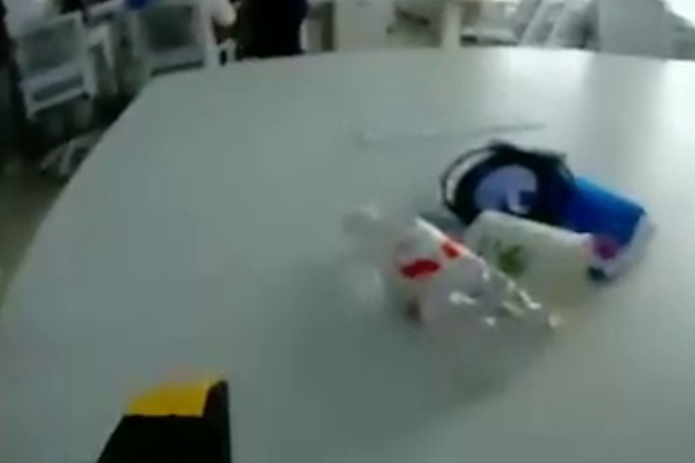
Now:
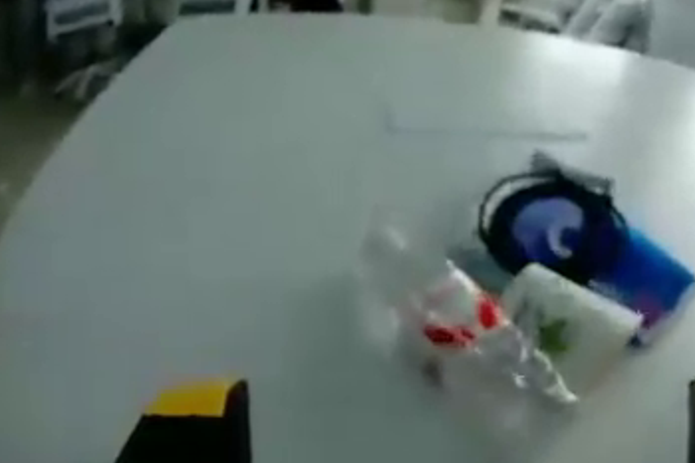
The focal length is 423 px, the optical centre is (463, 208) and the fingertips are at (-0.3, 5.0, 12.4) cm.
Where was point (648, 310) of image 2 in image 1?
[601, 241]
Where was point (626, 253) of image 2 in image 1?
[576, 199]
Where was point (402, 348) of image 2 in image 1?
[386, 302]
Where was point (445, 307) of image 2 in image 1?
[413, 249]
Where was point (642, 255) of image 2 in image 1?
[590, 198]
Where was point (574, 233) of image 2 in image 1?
[531, 194]
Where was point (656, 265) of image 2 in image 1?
[604, 204]
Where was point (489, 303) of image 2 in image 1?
[451, 241]
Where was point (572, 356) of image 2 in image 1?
[530, 274]
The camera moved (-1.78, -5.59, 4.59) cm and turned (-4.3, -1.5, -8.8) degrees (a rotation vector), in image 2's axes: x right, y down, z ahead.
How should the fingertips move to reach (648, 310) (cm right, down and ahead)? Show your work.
Same point in image 1: (601, 241)
Lens distortion: too large to triangulate
Depth by eye ≈ 31.0 cm
Right of the camera ≈ 14.8 cm
Down from the camera ≈ 8.3 cm
Offset = (right, down, depth) - fingertips = (14.8, 8.3, 31.0) - (-0.3, 5.0, 12.4) = (15.1, 3.3, 18.6) cm
Between the fingers? no
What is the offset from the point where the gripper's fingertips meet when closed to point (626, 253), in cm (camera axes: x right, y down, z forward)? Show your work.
Same point in image 1: (576, 199)
Lens distortion: small
Without the rotation = (576, 199) rotated by (4.3, 1.5, 8.8) degrees = (591, 186)
Shift in y = 186 - 253 = -67 px
Pixels from centre = 186 - 208 = -22 px
Depth = (focal length · move down - pixels from centre · move ahead) / shift = (423 · (-5.59) - (-22) · 4.59) / (-67) = (-2364.57 - (-100.98)) / (-67) = -2263.59 / (-67) = 33.8 cm
Right of the camera ≈ 13.7 cm
Down from the camera ≈ 3.8 cm
Offset = (right, down, depth) - fingertips = (13.7, 3.8, 33.8) - (-0.3, 5.0, 12.4) = (14.0, -1.2, 21.4) cm
Between the fingers? no
